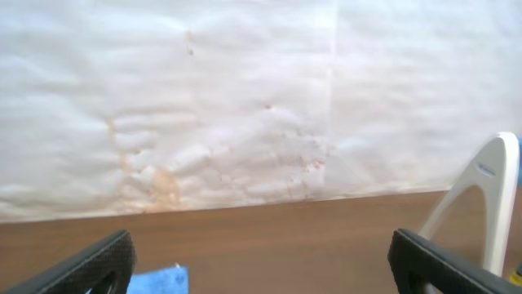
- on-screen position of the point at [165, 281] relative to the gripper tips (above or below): Below.
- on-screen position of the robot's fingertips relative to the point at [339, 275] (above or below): Above.
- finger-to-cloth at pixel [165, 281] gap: 0.440 m.
